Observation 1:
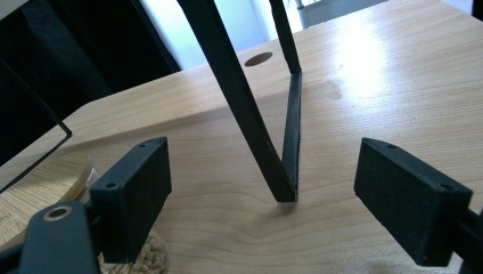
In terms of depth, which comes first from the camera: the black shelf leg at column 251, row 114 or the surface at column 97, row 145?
the black shelf leg at column 251, row 114

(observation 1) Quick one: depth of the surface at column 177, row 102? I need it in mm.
around 398 millimeters

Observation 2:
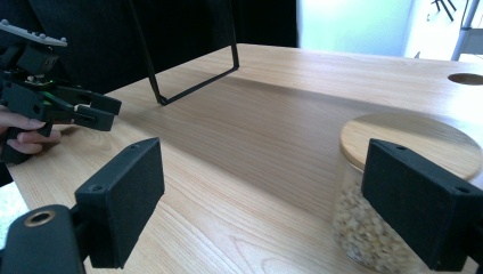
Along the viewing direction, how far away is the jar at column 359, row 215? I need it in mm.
around 145 millimeters

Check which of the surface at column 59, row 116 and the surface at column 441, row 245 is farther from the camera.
the surface at column 59, row 116

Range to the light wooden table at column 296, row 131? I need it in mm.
around 306 millimeters

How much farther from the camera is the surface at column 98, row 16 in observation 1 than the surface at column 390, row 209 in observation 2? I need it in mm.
1300 millimeters

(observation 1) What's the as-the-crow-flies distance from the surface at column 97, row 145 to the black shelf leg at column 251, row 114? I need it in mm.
around 351 millimeters

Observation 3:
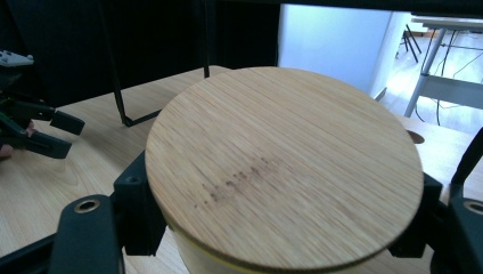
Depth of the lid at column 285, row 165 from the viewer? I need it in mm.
around 69 millimeters

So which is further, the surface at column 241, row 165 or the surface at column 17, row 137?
the surface at column 17, row 137

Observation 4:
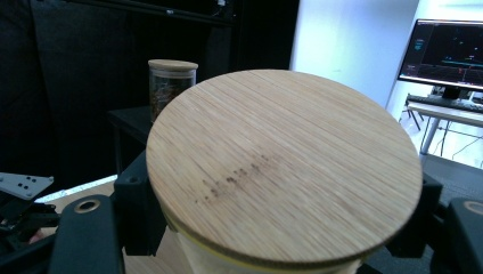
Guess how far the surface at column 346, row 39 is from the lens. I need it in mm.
around 1583 millimeters

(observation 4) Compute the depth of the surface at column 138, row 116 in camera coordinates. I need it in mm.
around 376 millimeters

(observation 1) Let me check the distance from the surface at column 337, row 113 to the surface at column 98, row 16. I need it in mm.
around 1608 millimeters

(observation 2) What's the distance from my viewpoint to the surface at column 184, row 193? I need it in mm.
around 239 millimeters

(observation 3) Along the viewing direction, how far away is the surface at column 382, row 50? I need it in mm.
around 1597 millimeters

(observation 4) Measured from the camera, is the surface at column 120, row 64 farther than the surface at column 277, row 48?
no

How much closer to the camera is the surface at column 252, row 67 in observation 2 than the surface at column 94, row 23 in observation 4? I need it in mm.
526 millimeters

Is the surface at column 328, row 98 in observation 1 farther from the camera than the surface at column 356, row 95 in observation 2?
no

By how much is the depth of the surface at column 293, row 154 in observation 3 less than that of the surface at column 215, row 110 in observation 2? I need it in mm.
308 millimeters

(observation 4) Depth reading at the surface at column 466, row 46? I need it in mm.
around 1353 millimeters

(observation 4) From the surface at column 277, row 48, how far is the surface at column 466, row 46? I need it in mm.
around 1040 millimeters

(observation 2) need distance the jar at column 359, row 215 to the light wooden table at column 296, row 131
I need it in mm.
around 169 millimeters

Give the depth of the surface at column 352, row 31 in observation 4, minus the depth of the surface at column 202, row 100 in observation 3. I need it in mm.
1463 millimeters

